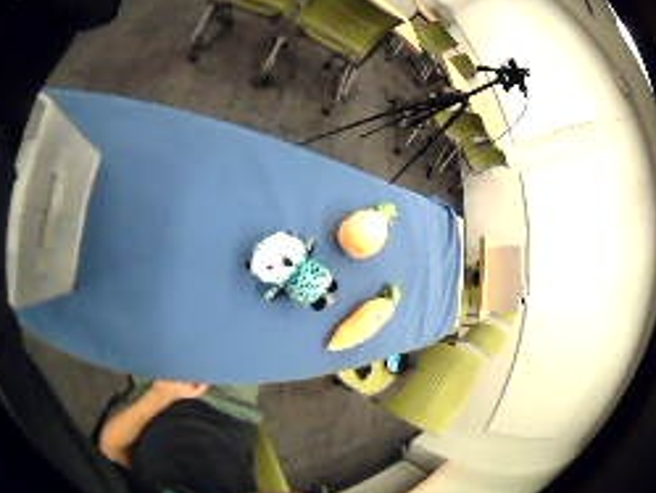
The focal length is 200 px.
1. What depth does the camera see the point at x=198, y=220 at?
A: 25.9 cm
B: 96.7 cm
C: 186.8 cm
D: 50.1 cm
A: 25.9 cm
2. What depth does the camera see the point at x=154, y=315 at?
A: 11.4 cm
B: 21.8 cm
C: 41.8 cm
B: 21.8 cm
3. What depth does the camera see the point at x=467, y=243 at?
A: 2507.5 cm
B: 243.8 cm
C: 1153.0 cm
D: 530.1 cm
B: 243.8 cm
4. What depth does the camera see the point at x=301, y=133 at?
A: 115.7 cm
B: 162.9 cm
A: 115.7 cm
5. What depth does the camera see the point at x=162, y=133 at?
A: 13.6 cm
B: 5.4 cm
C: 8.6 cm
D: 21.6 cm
D: 21.6 cm
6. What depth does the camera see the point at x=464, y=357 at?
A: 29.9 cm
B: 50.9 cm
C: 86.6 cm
C: 86.6 cm
